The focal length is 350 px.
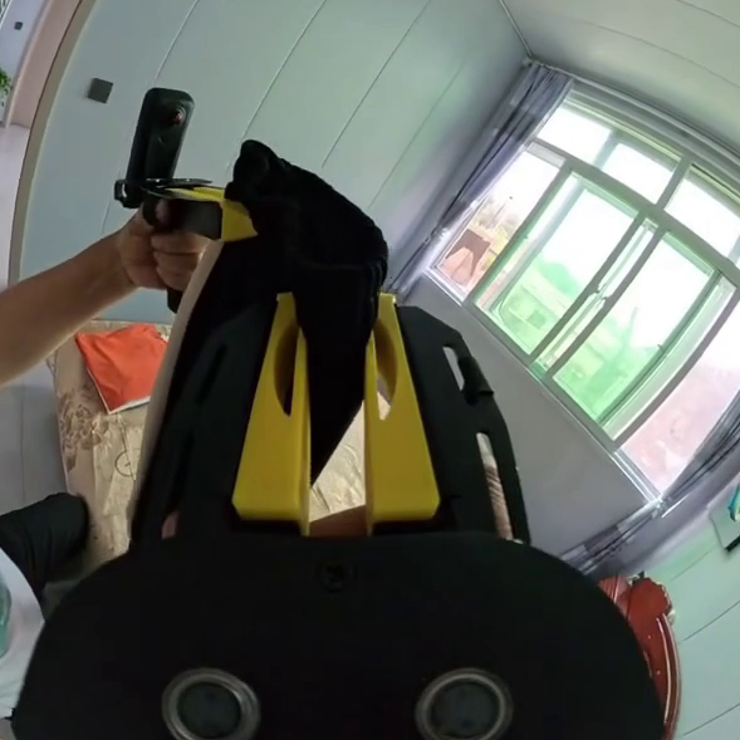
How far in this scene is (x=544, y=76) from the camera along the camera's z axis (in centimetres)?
265.4

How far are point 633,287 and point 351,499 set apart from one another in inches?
112.66

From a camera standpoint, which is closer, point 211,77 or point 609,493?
point 211,77

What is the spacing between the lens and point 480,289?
3.530 m

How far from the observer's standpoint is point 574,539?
2.841 meters

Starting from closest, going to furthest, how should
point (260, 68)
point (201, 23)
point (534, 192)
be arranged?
point (201, 23)
point (260, 68)
point (534, 192)

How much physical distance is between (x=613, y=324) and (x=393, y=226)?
93.51 inches

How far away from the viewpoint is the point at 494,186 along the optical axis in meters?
3.253

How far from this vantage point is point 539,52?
2.550 meters

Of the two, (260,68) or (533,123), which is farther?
(533,123)

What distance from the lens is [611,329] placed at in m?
2.736

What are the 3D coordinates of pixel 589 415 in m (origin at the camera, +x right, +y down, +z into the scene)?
(1.966, 0.462, 2.871)

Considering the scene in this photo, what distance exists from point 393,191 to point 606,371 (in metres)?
2.622

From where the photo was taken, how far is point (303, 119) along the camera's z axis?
2.221 metres

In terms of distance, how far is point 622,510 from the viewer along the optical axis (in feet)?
8.510

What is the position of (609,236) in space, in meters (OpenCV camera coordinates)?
(2.237, -1.125, 2.691)

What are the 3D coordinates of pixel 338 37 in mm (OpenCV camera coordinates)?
(-192, -2374, 1821)

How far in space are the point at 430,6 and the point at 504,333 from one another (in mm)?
3040

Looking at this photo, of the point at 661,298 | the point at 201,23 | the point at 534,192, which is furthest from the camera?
the point at 534,192

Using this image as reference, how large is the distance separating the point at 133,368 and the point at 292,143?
200.7 centimetres

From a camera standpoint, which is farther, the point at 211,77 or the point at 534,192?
the point at 534,192

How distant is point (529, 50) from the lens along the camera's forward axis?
8.606 feet

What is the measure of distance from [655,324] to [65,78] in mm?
4720
